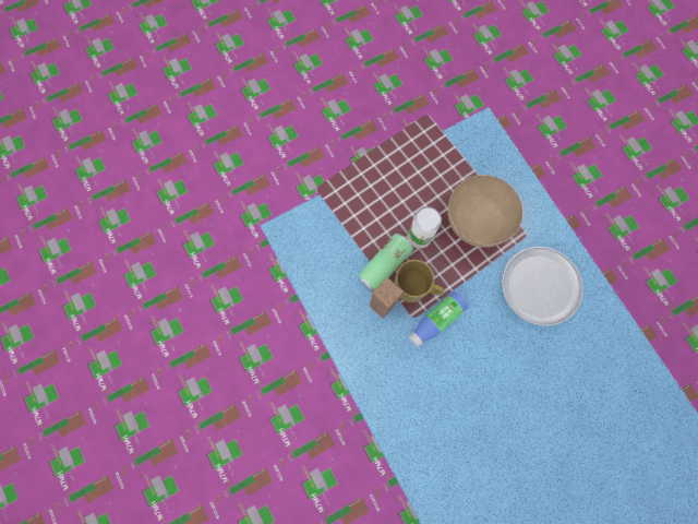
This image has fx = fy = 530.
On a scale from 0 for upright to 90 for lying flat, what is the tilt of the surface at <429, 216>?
90 degrees
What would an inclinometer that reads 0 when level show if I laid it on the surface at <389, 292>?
0 degrees
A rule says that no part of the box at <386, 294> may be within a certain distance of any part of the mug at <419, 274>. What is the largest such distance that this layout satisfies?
12mm
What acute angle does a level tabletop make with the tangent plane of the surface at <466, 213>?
0 degrees
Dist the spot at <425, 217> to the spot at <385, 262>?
132mm
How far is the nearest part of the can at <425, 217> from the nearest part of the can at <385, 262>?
8mm
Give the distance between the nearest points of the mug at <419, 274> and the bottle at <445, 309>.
15mm
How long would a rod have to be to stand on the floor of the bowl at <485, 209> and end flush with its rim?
61mm
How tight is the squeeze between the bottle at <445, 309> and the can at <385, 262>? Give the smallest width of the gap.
110mm
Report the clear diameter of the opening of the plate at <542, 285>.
170mm
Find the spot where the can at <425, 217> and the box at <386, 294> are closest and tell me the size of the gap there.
123mm
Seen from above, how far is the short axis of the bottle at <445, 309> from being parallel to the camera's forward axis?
40 degrees
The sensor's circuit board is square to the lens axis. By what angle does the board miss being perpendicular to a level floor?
76 degrees
